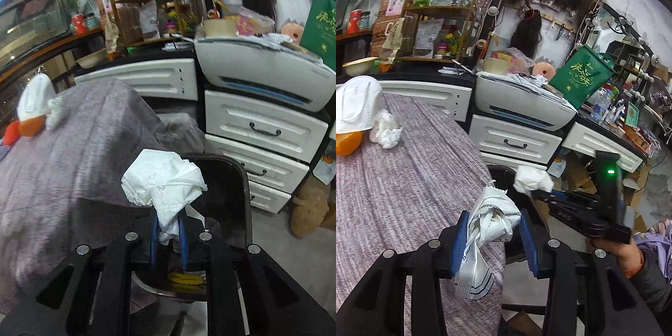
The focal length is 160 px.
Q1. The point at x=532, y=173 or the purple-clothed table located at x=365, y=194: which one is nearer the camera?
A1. the purple-clothed table located at x=365, y=194

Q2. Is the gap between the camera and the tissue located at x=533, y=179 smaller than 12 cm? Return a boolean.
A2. false

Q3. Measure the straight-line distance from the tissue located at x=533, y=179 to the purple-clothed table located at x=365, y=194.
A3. around 26.4 cm

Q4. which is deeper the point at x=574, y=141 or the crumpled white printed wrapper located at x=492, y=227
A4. the point at x=574, y=141

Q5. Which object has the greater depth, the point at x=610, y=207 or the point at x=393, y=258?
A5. the point at x=610, y=207

